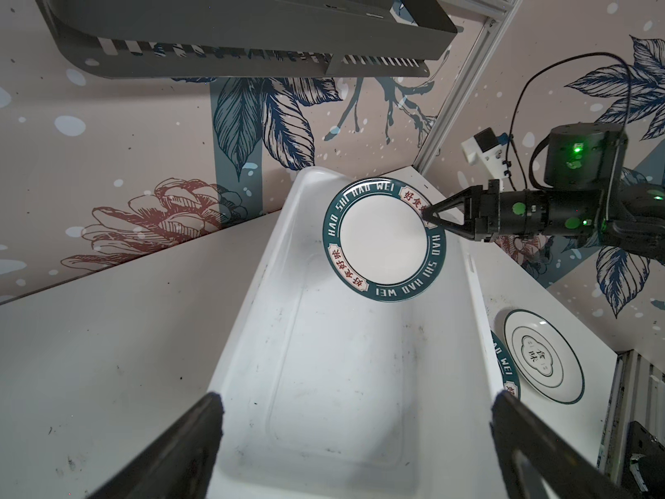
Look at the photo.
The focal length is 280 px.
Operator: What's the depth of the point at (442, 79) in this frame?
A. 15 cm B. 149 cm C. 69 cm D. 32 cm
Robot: C
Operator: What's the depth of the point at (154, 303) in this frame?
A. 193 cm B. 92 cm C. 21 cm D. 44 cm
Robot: D
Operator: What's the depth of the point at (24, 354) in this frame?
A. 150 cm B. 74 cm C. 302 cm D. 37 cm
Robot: D
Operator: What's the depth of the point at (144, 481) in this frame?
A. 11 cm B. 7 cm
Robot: B
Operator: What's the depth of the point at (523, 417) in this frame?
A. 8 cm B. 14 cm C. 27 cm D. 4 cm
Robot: A
